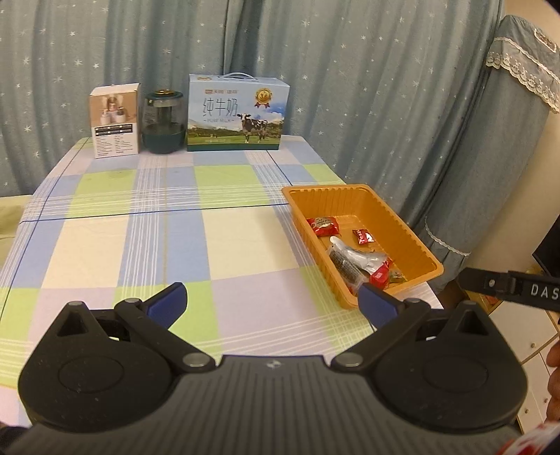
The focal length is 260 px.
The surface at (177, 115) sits 62 cm from the camera.
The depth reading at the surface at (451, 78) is 85 cm.
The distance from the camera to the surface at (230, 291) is 37 cm.
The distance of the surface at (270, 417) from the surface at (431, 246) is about 150 cm.
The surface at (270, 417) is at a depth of 4 cm.
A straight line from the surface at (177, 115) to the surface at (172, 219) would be 32 cm long.
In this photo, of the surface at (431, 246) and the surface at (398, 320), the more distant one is the surface at (431, 246).
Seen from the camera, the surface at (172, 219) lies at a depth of 46 cm.
